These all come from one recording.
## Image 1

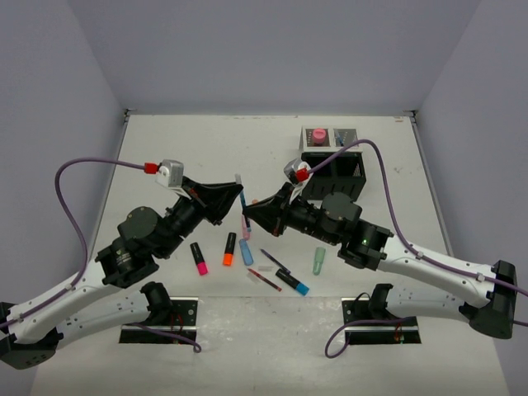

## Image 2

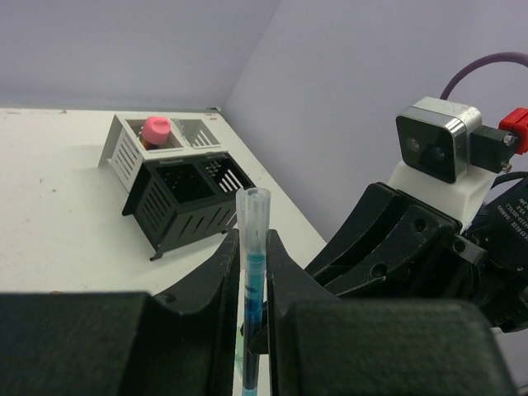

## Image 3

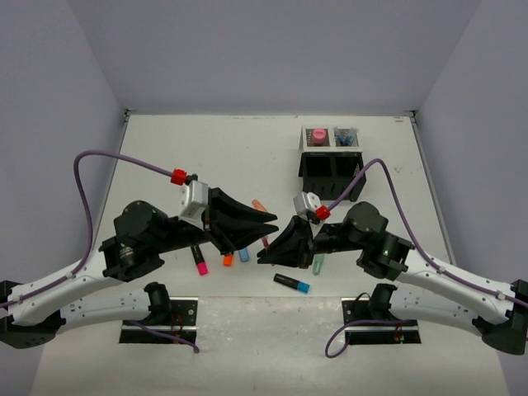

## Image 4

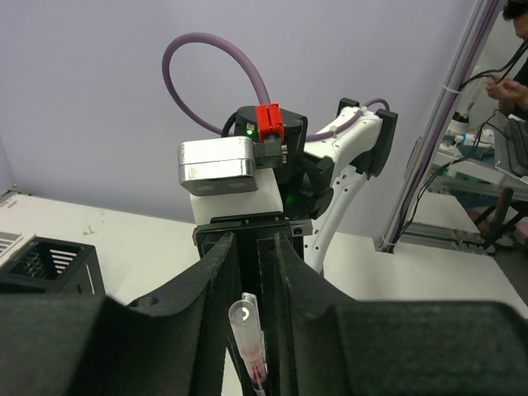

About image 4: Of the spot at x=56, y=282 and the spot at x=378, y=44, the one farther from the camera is the spot at x=378, y=44.
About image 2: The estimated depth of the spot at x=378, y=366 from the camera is 0.030 m.
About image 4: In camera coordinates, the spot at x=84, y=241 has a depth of 0.740 m.
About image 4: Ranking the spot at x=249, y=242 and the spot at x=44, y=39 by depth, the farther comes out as the spot at x=44, y=39.
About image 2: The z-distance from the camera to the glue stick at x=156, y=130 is 0.534 m.
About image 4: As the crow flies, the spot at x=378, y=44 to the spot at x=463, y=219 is 0.676 m.
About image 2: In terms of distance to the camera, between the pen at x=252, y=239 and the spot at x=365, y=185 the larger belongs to the spot at x=365, y=185.
